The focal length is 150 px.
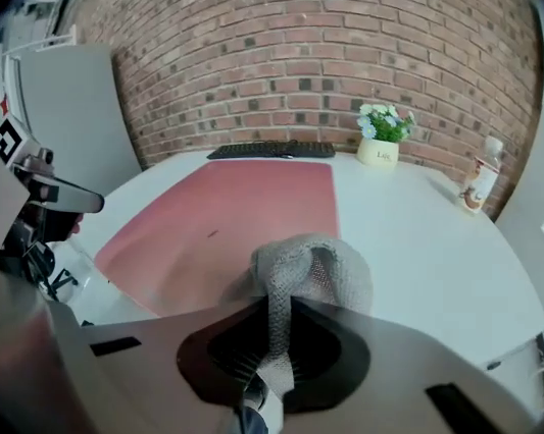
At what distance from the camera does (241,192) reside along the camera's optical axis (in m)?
0.31

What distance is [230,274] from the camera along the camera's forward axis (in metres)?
0.17

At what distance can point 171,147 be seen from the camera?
0.71 meters

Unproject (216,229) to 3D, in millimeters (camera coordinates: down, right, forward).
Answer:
(19, -83, 225)

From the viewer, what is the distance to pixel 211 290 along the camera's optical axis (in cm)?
15.0

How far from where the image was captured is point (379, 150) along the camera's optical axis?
36.3 cm

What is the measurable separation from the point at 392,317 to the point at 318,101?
0.61m

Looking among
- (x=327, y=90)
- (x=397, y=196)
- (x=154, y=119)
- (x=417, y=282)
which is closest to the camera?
(x=417, y=282)

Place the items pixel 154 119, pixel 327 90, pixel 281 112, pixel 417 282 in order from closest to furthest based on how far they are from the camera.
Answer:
pixel 417 282, pixel 327 90, pixel 281 112, pixel 154 119

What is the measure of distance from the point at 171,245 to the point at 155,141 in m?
0.86

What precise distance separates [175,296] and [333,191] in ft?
1.00

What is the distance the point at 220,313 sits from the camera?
75 mm

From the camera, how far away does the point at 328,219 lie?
22.3 cm

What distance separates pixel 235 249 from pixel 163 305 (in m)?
0.11

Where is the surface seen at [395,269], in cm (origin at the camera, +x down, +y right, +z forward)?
(6.2, 14.6, 14.5)

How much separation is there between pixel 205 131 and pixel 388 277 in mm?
793

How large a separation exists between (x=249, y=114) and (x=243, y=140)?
0.11m

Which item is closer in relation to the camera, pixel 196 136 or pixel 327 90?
pixel 327 90

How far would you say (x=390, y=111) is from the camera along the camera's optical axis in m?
0.29

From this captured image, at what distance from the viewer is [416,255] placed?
0.503 feet

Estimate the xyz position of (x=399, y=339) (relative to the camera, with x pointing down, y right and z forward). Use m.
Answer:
(0.049, 0.050, 0.039)

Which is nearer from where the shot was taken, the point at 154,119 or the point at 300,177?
the point at 300,177

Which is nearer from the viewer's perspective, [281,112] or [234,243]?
[234,243]
